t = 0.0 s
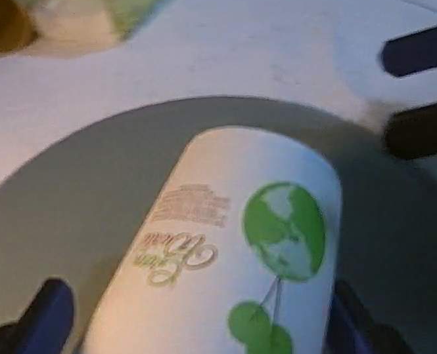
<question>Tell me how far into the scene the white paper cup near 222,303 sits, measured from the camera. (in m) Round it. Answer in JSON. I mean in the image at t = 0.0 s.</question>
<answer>{"estimate_m": 0.07}</answer>
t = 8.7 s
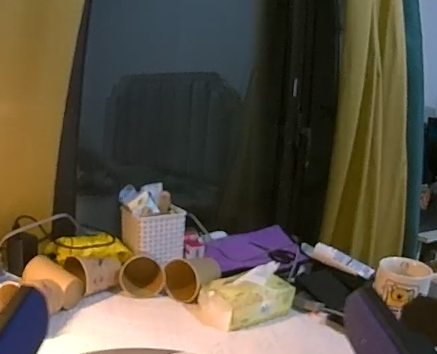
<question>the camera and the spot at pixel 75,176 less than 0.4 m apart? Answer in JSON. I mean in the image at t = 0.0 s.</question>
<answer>{"estimate": true}</answer>
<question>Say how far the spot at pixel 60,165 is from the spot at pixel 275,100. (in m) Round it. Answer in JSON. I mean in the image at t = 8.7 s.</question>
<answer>{"estimate_m": 0.84}</answer>
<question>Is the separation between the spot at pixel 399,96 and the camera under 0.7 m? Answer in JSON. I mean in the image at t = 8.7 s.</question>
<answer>{"estimate": false}</answer>
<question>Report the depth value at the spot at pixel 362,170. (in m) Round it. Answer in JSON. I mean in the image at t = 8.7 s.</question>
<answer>{"estimate_m": 1.25}</answer>
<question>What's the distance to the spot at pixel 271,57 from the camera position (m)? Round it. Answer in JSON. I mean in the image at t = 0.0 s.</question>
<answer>{"estimate_m": 0.25}</answer>
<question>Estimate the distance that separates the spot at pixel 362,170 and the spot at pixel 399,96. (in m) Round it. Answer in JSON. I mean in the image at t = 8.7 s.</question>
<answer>{"estimate_m": 0.29}</answer>
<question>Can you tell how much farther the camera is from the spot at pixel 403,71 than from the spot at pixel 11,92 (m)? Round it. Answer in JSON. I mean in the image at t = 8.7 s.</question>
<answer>{"estimate_m": 0.69}</answer>
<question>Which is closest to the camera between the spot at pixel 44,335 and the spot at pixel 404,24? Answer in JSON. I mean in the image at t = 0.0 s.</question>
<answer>{"estimate": "spot at pixel 44,335"}</answer>
